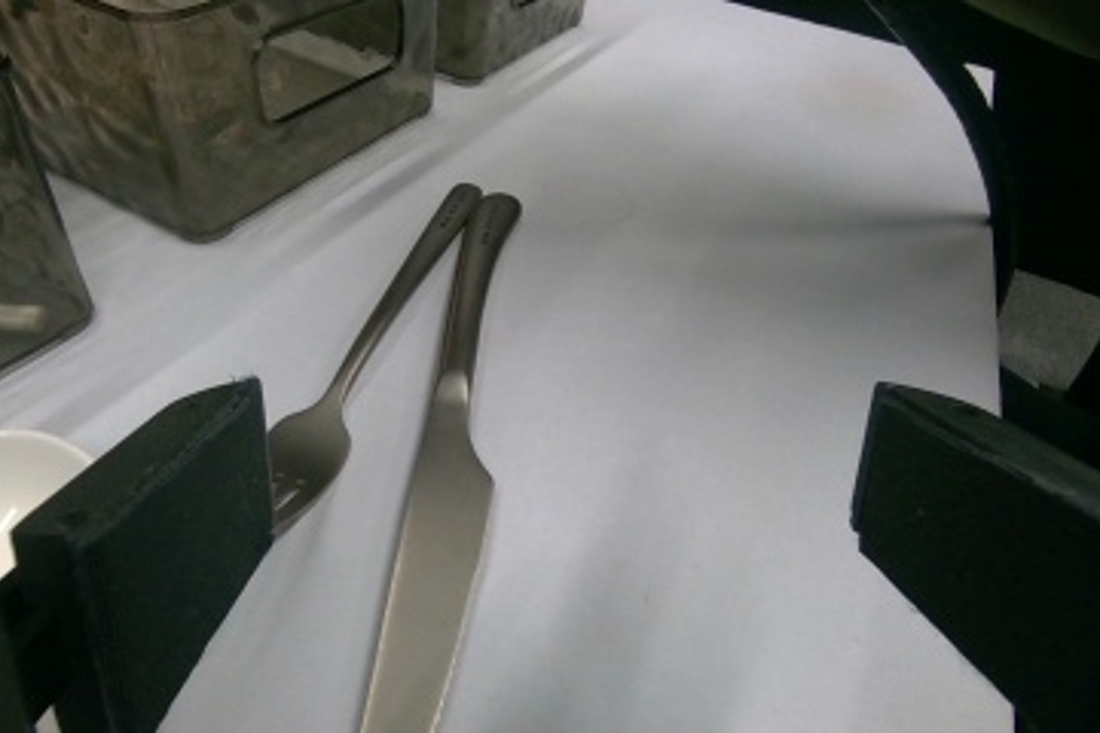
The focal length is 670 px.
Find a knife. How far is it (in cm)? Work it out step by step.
Position in the image: (447, 505)
Edges: (418, 460), (487, 474)
Size in pixels = √((487 - 418)² + (474 - 460)²) = 70 px
True size ≈ 1.9 cm
Distance from the camera = focal length · true size / size in pixels = 670 · 1.9 / 70 = 18.2 cm
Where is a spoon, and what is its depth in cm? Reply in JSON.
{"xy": [307, 438], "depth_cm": 18.0}
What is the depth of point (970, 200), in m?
0.330
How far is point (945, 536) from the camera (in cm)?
7.3
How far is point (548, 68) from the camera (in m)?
0.379
